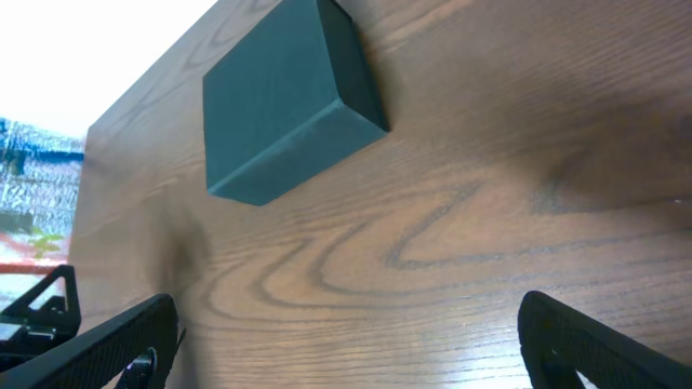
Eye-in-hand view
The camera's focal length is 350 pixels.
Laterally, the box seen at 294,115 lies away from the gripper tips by 4.8 cm to the left.
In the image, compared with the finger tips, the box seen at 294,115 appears higher.
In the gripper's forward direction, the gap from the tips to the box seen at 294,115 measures 26.3 cm.
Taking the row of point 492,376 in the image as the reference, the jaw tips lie above it.
